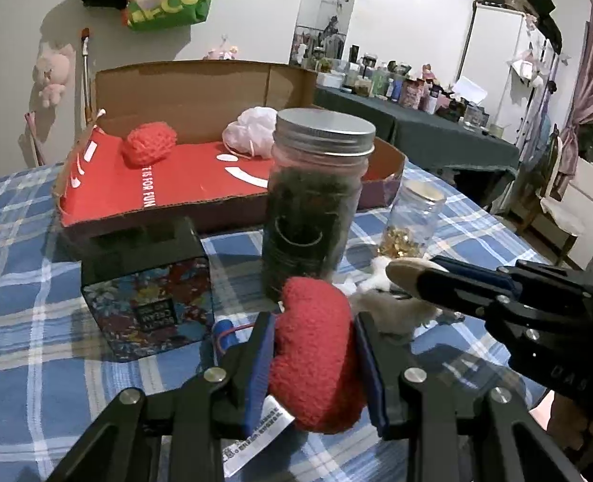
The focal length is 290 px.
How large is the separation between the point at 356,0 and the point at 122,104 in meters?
1.423

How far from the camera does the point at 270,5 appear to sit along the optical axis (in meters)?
1.006

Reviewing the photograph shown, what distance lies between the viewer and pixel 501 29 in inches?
47.47

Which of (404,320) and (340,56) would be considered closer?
(404,320)

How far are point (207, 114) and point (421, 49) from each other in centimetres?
171.7

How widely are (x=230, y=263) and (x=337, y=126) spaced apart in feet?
0.456

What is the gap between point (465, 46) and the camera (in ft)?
4.986

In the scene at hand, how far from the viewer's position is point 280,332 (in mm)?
110

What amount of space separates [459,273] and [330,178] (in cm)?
9.0

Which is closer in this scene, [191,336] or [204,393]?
[204,393]

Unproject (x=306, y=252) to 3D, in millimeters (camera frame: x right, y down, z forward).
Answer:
(6, 7, 176)

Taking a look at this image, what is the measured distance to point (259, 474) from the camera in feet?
0.356

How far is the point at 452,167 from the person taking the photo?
114.3 centimetres

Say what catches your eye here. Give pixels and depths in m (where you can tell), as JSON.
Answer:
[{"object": "red knitted ball", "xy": [149, 144], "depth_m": 0.340}, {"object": "open cardboard box", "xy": [199, 188], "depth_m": 0.318}, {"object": "pink mesh puff", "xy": [249, 133]}, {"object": "dark floral tin", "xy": [147, 288], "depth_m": 0.130}, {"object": "red plush heart", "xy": [321, 359], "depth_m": 0.101}]

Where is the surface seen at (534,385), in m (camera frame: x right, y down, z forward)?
(0.190, 0.117, 0.155)

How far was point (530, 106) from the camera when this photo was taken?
4.788 feet

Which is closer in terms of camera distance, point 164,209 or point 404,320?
point 404,320

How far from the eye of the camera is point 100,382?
0.128 m
